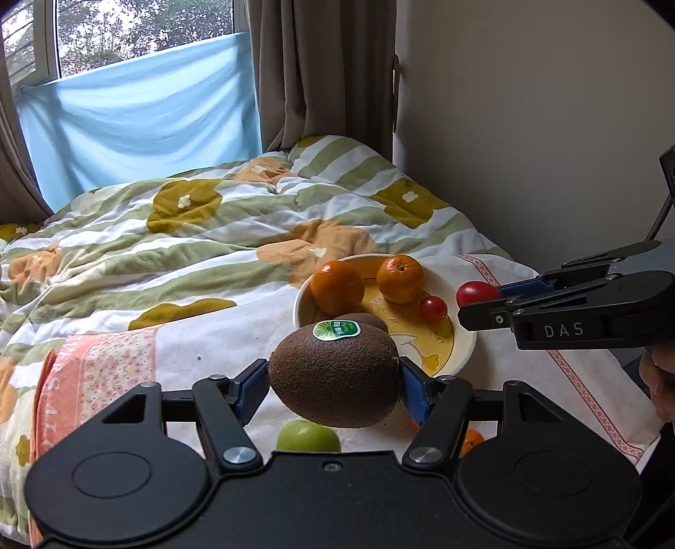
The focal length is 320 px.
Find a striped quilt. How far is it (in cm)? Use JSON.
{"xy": [141, 254], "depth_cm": 72.0}
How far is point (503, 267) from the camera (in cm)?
43.1
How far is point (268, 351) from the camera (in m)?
0.336
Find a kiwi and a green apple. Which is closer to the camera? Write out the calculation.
Kiwi: pixel (343, 382), depth ≈ 12.0 cm
Green apple: pixel (301, 435), depth ≈ 22.1 cm
Compare the depths: 12.0 < 22.1
Closer: kiwi
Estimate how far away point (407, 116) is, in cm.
121.8
